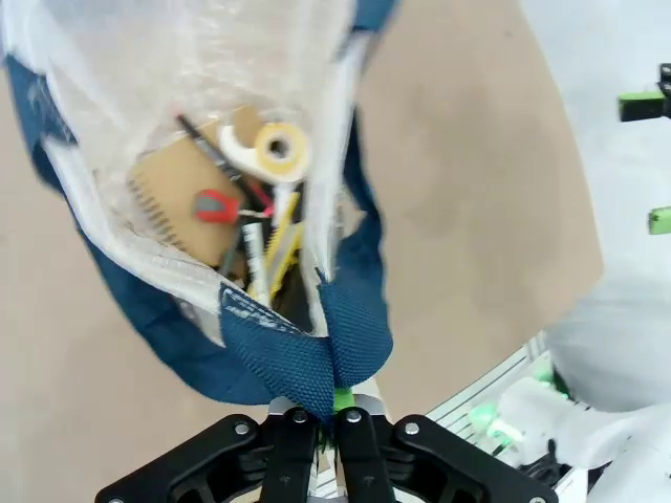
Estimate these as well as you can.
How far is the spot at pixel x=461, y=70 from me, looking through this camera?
Its depth is about 49.8 centimeters.
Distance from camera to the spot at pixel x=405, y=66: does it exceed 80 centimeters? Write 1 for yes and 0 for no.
0
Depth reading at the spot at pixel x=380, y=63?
That's 45.2 centimeters.
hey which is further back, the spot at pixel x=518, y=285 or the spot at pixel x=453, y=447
The spot at pixel x=518, y=285 is deeper.
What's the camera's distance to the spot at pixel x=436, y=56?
48.1 centimeters.
